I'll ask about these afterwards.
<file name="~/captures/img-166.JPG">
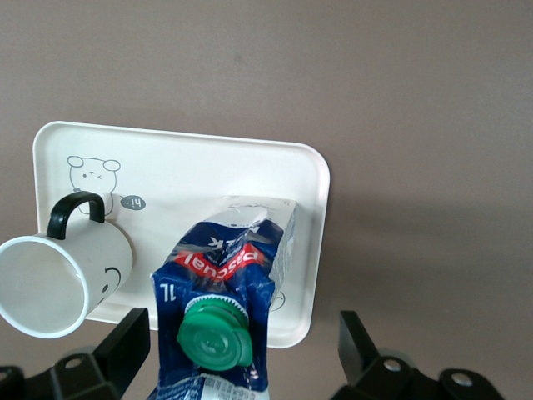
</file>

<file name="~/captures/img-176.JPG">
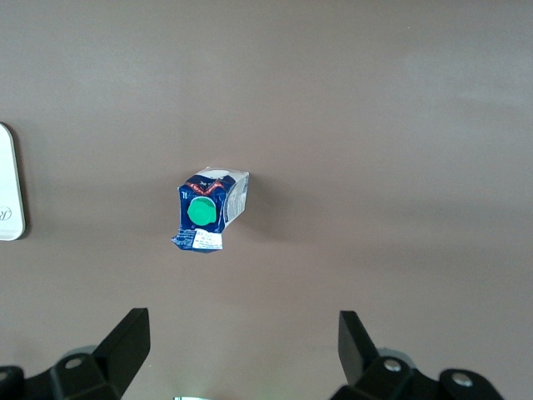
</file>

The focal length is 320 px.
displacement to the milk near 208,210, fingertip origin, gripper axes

You'd move 5.7 centimetres to the left, 2.4 centimetres up and 21.6 centimetres forward.

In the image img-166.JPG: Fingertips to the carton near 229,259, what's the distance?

Around 3.6 centimetres to the carton near 229,259.

